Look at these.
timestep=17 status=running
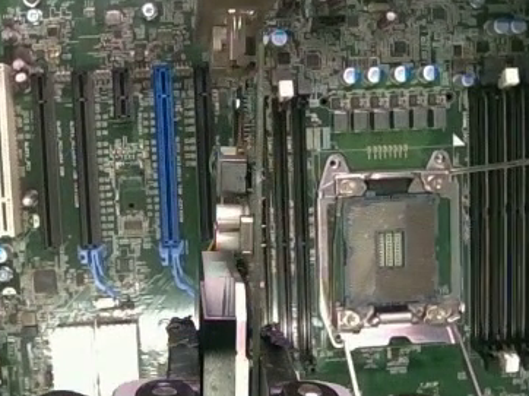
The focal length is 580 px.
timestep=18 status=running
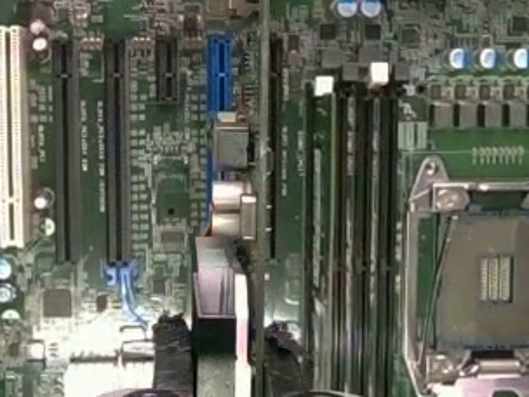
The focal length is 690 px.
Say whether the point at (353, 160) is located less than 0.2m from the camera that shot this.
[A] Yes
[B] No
[B]
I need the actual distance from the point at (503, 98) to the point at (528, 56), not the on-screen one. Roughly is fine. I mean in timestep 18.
0.02m.
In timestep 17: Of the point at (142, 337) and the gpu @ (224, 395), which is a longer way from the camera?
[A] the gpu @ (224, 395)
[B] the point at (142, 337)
[B]
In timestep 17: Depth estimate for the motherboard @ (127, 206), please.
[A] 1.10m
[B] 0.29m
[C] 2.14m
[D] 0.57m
[B]
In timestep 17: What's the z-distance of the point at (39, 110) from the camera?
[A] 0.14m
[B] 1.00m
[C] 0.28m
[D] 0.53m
[C]
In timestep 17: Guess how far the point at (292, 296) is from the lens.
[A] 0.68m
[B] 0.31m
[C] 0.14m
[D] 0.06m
[B]
